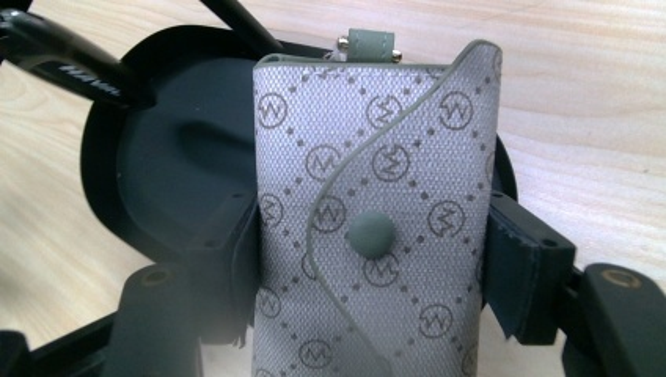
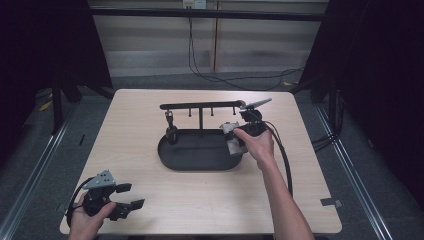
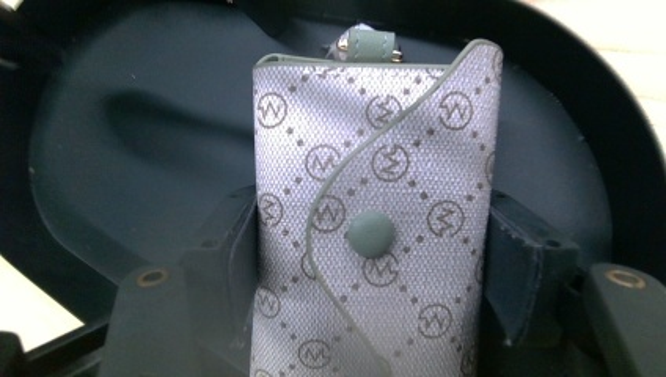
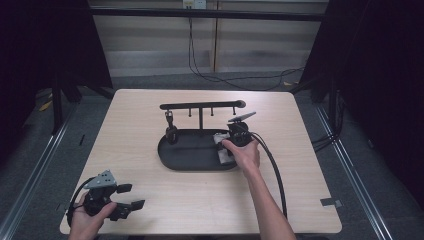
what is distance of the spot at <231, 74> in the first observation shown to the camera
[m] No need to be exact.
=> 0.25
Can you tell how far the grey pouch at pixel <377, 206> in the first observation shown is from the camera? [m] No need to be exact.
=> 0.08
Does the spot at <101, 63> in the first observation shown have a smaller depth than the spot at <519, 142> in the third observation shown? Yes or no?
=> No
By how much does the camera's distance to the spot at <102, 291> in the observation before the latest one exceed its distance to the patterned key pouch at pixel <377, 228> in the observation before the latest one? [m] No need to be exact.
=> 0.08
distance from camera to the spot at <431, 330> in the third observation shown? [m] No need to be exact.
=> 0.08
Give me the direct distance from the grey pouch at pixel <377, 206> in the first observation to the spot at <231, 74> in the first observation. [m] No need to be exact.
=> 0.21
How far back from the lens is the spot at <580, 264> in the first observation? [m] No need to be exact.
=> 0.15
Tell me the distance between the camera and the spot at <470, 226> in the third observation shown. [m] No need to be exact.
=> 0.08
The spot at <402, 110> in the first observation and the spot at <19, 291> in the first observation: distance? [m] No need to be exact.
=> 0.37
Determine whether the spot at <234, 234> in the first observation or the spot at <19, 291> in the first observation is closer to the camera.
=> spot at <234, 234> in the first observation
